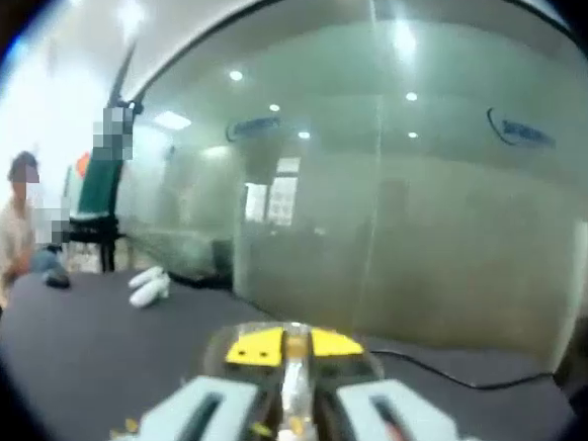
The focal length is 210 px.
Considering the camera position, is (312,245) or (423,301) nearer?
(423,301)

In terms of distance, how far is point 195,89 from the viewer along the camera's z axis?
94.1 centimetres

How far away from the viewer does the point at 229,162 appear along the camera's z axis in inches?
27.94

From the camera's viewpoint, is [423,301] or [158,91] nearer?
[423,301]

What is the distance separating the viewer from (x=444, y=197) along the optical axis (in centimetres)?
37.2

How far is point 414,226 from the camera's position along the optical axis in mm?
406

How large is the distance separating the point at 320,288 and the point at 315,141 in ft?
1.264

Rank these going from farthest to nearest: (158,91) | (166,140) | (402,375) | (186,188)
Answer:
(158,91), (166,140), (186,188), (402,375)

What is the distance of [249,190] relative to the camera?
2.131 feet

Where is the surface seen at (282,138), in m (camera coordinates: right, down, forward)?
(-0.033, -0.243, 0.594)

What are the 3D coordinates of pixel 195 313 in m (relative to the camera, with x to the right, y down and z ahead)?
(-0.229, 0.212, 0.422)

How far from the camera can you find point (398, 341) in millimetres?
361

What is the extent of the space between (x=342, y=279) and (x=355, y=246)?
0.087 meters

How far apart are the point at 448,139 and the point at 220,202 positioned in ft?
2.359

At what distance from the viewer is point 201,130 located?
83.3 cm

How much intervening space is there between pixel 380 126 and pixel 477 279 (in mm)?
420

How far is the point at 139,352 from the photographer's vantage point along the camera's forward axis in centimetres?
22.4
